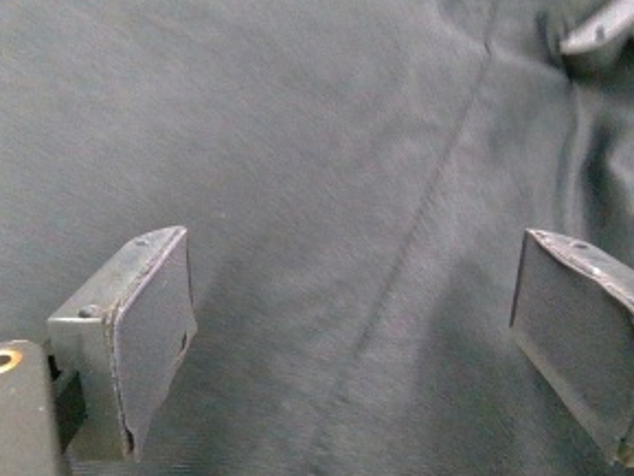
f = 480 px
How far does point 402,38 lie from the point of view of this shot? 0.178 m.
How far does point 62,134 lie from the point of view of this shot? 0.132 m.
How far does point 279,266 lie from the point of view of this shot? 0.123 m.
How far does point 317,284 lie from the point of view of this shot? 0.122 m.
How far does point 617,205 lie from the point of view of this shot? 0.143 m.
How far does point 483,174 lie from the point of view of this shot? 0.151 m.
